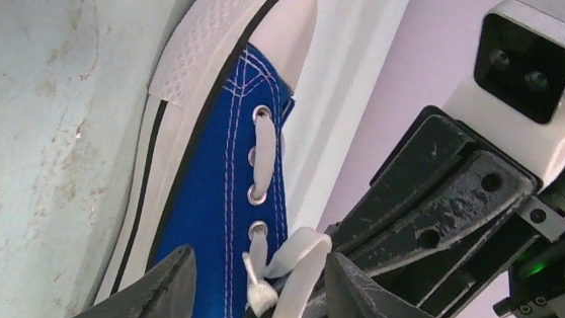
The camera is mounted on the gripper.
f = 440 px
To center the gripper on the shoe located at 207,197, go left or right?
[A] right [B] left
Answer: [B]
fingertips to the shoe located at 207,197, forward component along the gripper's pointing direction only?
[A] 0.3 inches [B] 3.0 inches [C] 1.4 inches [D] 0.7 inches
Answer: [C]
